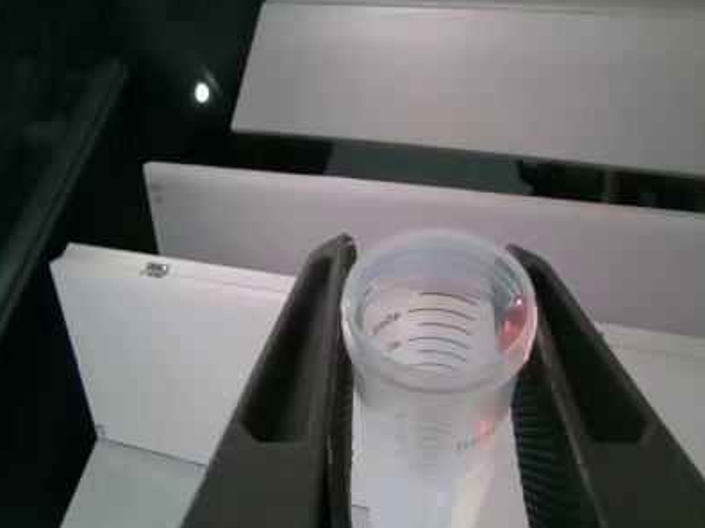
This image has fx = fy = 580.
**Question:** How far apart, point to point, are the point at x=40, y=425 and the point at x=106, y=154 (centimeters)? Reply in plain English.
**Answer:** The distance is about 110 cm.

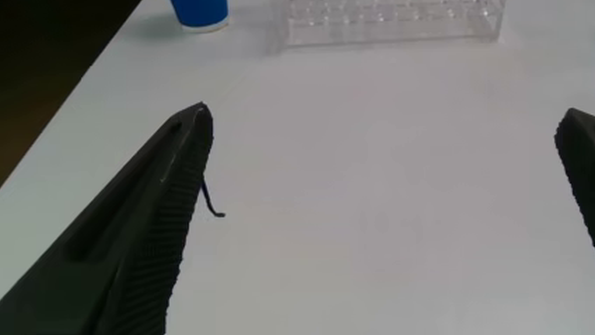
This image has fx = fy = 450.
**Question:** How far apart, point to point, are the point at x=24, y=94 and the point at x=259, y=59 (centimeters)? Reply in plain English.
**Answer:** The distance is about 180 cm.

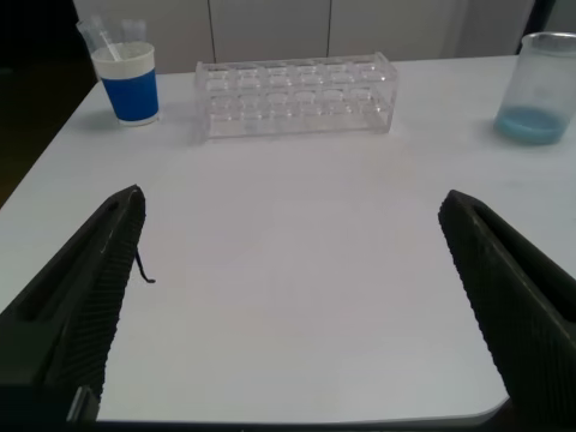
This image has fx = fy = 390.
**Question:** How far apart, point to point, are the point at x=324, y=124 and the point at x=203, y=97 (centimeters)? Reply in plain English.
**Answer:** The distance is about 15 cm.

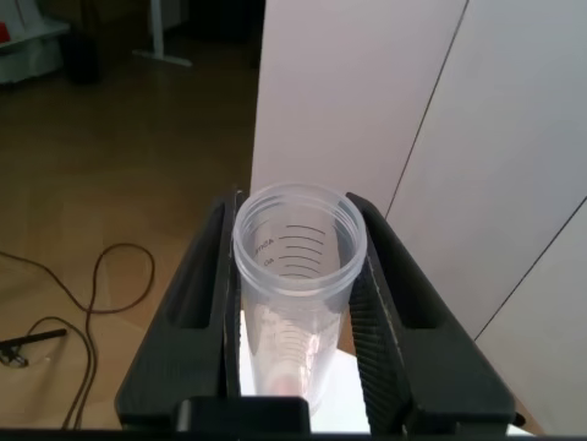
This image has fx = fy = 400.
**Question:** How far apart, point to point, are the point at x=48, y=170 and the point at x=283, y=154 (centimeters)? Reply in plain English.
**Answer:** The distance is about 134 cm.

